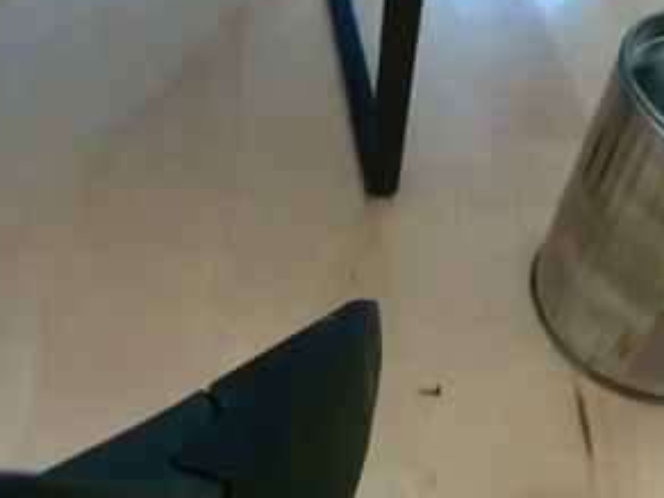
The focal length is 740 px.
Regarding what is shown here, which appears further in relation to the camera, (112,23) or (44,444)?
(112,23)

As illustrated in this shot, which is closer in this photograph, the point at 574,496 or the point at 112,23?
the point at 574,496

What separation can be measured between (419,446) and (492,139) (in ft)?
0.445

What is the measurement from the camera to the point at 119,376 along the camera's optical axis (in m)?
0.212

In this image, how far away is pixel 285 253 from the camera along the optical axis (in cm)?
24.3

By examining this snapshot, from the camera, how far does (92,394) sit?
20.8 cm

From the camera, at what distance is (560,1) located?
367 millimetres

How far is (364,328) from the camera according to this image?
3.77 inches

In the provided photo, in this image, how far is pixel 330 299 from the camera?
0.232 metres

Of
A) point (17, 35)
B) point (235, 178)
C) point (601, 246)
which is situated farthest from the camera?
point (17, 35)

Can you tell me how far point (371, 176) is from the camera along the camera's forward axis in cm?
25.6

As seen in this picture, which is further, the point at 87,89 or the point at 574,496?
the point at 87,89

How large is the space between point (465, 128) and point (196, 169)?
0.342 feet

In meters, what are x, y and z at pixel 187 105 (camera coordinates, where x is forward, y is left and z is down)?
(0.287, 0.052, -0.054)

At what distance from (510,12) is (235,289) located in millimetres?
213

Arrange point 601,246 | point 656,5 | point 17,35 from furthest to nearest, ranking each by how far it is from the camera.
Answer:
point 656,5
point 17,35
point 601,246

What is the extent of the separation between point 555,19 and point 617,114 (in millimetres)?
201

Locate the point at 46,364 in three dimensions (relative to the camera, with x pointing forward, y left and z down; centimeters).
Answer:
(21.3, 7.3, 3.0)

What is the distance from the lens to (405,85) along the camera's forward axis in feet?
0.737

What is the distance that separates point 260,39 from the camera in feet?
1.045

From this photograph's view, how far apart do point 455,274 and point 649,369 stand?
69 millimetres

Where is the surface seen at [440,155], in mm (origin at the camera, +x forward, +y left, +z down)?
(279, -42, -36)
